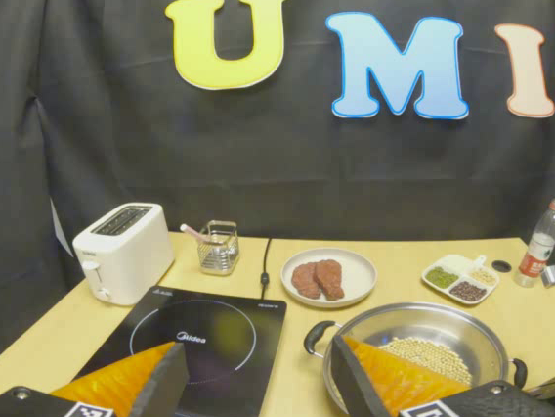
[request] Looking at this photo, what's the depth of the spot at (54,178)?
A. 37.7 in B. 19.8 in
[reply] A
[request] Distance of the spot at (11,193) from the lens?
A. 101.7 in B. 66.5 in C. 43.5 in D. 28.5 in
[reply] D
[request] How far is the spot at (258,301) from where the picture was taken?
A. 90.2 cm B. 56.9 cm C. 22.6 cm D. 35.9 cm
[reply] B
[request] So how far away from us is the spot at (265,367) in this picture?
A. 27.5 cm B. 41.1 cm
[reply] B
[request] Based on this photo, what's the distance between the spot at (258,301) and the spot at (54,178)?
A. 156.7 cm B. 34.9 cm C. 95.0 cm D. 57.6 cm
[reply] C
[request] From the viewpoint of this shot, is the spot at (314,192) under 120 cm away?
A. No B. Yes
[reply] B
